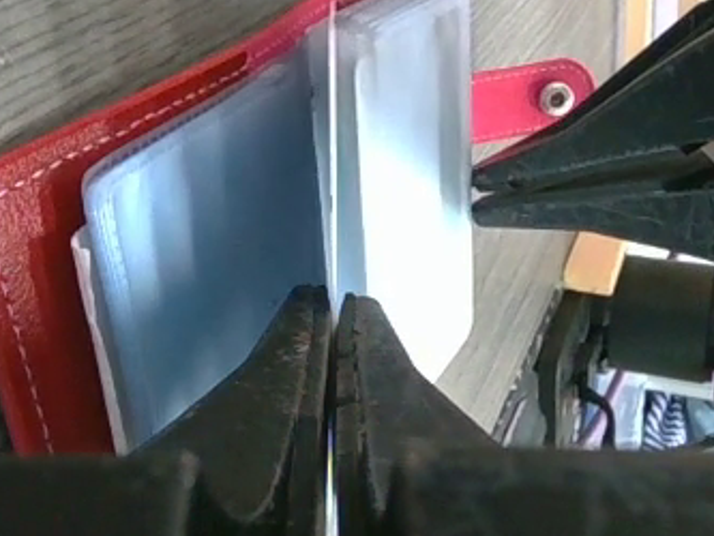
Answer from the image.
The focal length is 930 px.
Of the spot at pixel (610, 361) and the spot at pixel (481, 206), the one with the larger depth is the spot at pixel (610, 361).
The distance from the spot at pixel (678, 348) to the spot at pixel (215, 99) is 0.386 metres.
Comparing the spot at pixel (678, 348) and the spot at pixel (440, 50), the more distant object is the spot at pixel (678, 348).
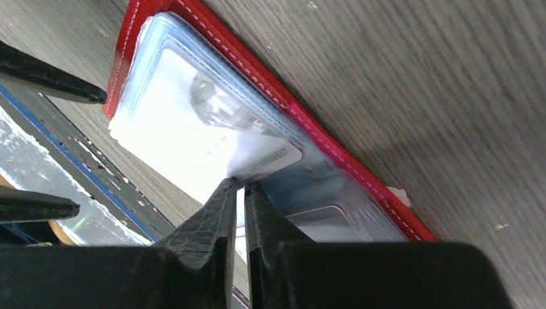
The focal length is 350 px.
Of the spot at pixel (254, 104) and the spot at pixel (470, 14), the one with the larger depth is the spot at pixel (254, 104).
The distance from the spot at pixel (209, 246) to the spot at pixel (128, 170) is 0.174 metres.
Comparing the spot at pixel (328, 94) and the spot at pixel (118, 75), the more distant object is the spot at pixel (118, 75).
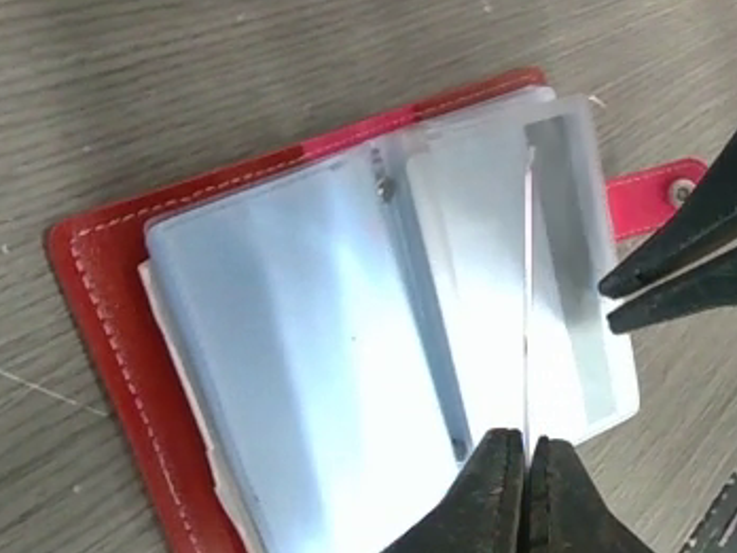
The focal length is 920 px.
Of the spot at pixel (708, 284) and the spot at pixel (37, 96), the one with the larger depth is the spot at pixel (708, 284).
The distance from the spot at pixel (5, 166) to the spot at pixel (371, 426) is 0.091 metres.
Comparing the spot at pixel (371, 426) and the spot at pixel (5, 166), the more distant object is the spot at pixel (371, 426).
